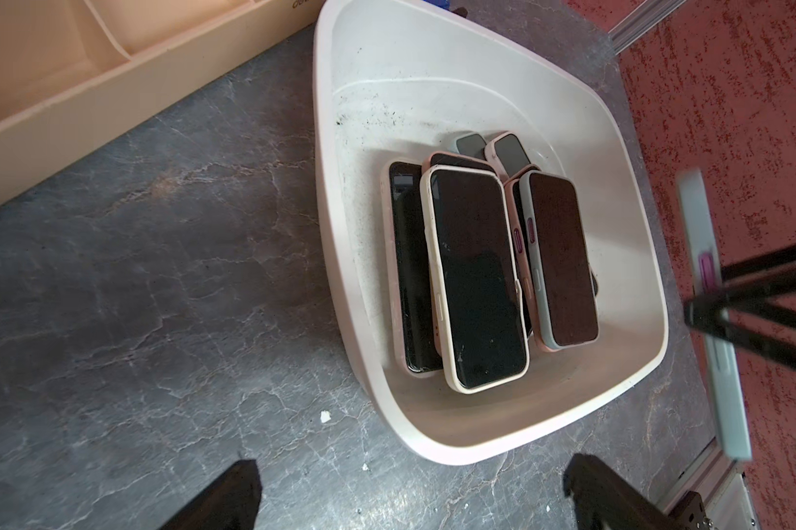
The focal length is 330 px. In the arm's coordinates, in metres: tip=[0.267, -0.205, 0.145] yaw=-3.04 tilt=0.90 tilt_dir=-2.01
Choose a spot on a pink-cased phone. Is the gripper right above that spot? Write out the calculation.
Pink-cased phone: at (517, 235)
Where the gripper would land: (298, 426)
Gap right in the picture ≈ 0.163 m
Gap up in the picture ≈ 0.142 m
Picture right, in the arm's axes = (cos(yaw), sin(yaw)) = (cos(-3.04), sin(-3.04)) = (-0.995, -0.101)
Picture up, in the arm's axes = (-sin(yaw), cos(yaw)) = (0.101, -0.995)
Move = gap right * picture right + gap up * picture up = 0.163 * (-0.995, -0.101) + 0.142 * (0.101, -0.995) = (-0.148, -0.158) m
Target = tip + move = (0.267, -0.205) + (-0.148, -0.158) = (0.119, -0.363) m
Length of the move = sqrt((-0.148)^2 + (-0.158)^2) = 0.216 m
Lined up (within 0.02 m)? 0.216 >= 0.02, so no
